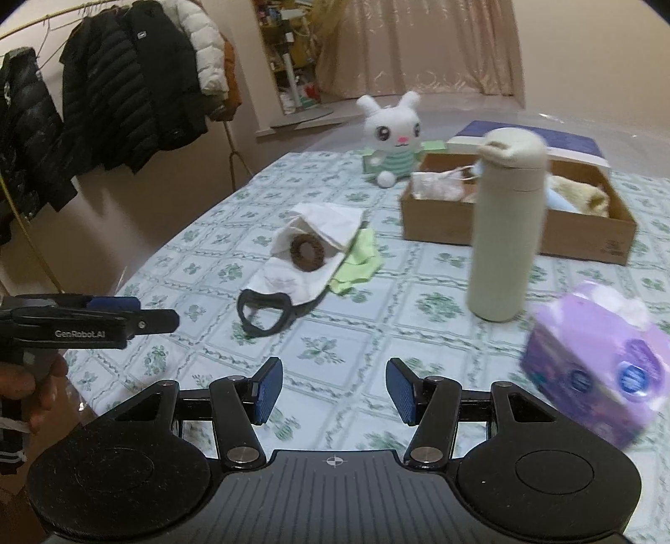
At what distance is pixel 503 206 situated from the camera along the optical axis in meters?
0.217

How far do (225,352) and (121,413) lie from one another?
0.274 m

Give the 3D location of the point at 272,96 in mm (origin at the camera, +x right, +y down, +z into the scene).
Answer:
(-381, -1205, 1665)

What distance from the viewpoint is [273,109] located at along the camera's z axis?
1701mm

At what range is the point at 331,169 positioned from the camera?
715 millimetres

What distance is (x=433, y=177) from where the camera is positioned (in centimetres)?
43.0

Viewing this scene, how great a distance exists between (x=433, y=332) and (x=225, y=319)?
0.800ft

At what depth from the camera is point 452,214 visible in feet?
1.209

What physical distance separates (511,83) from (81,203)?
2.379 m

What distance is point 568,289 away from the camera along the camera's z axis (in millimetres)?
289

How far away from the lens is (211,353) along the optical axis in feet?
1.091

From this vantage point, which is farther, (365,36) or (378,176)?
(365,36)

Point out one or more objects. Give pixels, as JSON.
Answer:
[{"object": "purple tissue pack", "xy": [603, 359]}]

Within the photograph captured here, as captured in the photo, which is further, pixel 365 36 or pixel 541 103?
pixel 365 36

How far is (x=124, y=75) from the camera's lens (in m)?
0.662

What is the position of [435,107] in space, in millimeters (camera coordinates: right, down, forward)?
(443, -791, 1149)

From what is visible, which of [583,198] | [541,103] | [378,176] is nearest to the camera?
[583,198]

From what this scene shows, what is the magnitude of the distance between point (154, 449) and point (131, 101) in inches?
43.79
